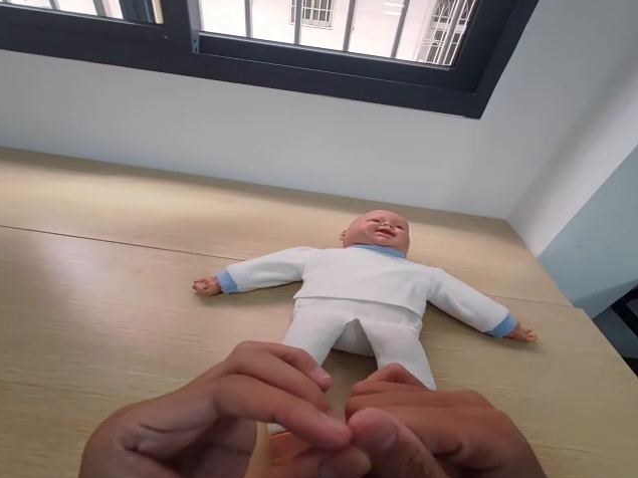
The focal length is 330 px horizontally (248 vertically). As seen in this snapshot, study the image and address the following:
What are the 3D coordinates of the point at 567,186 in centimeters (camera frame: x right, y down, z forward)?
(50.7, -14.2, 64.5)

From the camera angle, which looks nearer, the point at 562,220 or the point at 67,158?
the point at 562,220

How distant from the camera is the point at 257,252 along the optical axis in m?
0.593

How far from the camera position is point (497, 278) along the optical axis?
1.905 ft

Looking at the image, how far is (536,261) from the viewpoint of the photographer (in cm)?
65.7

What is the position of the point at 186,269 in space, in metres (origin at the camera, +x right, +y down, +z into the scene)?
(-0.203, 0.063, 0.522)

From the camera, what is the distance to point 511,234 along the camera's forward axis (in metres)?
0.758

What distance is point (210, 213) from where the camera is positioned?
699 mm

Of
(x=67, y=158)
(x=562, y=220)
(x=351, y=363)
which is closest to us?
(x=351, y=363)

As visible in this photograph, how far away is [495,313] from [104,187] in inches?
32.88

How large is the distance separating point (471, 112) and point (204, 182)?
636 millimetres

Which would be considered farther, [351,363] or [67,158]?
[67,158]

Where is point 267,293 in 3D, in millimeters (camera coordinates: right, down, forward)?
(-73, 105, 477)

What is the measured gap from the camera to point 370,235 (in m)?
0.494

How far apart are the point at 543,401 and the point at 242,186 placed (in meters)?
0.783

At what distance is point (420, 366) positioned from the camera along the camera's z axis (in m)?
0.327

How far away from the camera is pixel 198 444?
0.406 feet

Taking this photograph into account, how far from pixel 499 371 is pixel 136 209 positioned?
2.388ft

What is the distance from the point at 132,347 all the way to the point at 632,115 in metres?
0.864

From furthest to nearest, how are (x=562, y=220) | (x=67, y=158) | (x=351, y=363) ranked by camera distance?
1. (x=67, y=158)
2. (x=562, y=220)
3. (x=351, y=363)

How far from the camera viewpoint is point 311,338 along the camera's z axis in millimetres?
341

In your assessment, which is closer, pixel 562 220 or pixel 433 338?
pixel 433 338

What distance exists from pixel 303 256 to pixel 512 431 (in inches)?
15.98
